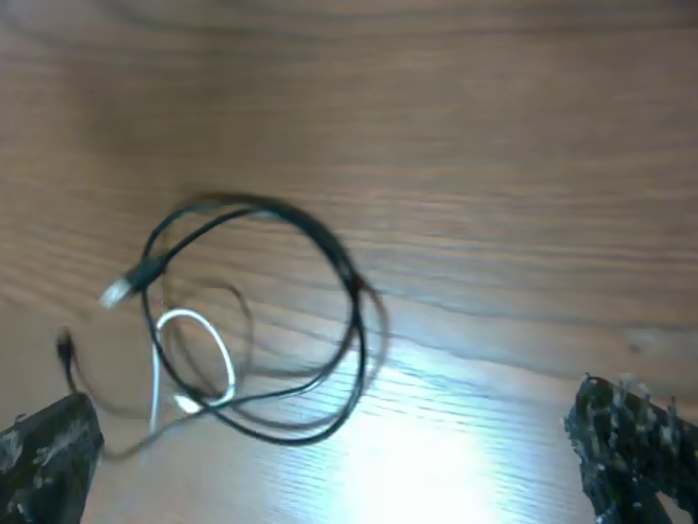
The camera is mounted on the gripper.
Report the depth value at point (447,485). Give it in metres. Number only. 0.290
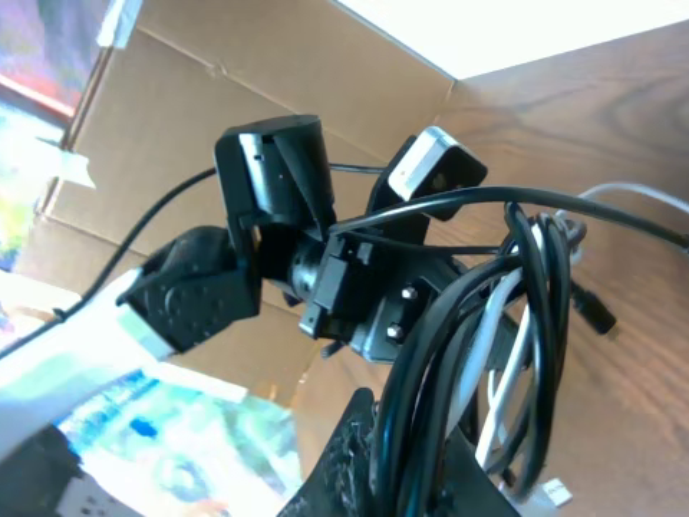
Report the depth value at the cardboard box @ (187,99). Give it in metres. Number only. 0.879
